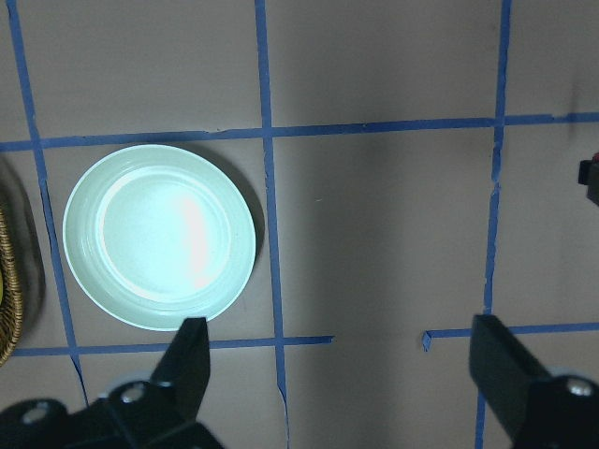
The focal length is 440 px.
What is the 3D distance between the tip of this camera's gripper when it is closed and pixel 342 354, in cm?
37.5

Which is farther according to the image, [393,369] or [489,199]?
[393,369]

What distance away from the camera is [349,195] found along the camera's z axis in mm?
469

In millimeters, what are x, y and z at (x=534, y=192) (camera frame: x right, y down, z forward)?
(245, -33, 471)

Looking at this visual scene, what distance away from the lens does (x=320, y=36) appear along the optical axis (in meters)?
0.43

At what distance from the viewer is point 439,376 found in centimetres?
52.3

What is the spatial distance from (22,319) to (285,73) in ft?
1.33

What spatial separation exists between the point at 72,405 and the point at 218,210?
1.009ft

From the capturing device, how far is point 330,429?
538 millimetres

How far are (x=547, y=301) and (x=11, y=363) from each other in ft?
2.06

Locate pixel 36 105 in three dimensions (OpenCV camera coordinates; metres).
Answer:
(-0.275, -0.119, 0.443)

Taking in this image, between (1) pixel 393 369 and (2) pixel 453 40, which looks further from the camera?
(1) pixel 393 369

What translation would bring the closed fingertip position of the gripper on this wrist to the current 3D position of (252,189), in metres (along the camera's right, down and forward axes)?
(-0.069, -0.074, 0.307)

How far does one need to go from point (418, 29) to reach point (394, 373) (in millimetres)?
381

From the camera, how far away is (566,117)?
1.485 feet

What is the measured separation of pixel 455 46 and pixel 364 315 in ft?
0.99

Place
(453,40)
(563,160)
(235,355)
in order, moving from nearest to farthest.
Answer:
(453,40)
(563,160)
(235,355)

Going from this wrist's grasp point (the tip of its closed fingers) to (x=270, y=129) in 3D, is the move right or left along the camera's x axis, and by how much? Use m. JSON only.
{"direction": "left", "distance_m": 0.048}

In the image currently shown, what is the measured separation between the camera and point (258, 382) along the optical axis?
522 millimetres

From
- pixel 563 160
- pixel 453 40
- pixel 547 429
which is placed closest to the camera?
pixel 547 429

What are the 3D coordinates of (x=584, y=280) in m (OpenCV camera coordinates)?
(0.316, 0.066, 0.497)

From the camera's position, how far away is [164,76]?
0.44 meters

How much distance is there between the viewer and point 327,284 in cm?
49.3

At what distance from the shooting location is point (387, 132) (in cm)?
45.4

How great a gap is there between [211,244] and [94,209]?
0.12m

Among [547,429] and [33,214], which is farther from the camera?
[33,214]

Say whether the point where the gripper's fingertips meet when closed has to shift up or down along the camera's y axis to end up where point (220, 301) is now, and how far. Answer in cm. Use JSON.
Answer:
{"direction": "down", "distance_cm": 4.8}
